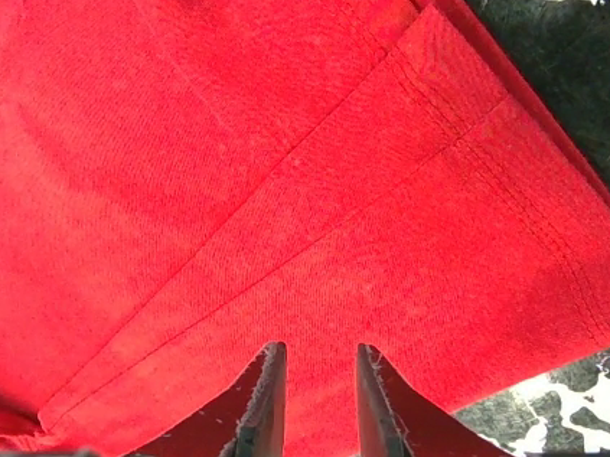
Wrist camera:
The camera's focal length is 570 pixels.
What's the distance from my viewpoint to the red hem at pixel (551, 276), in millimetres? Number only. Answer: 191
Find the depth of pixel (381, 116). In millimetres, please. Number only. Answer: 203
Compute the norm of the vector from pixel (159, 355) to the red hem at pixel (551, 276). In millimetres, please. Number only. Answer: 211
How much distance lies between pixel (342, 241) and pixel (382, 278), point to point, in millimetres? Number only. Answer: 22
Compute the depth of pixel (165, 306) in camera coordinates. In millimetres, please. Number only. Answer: 293
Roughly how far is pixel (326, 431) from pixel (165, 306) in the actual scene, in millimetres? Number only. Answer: 105
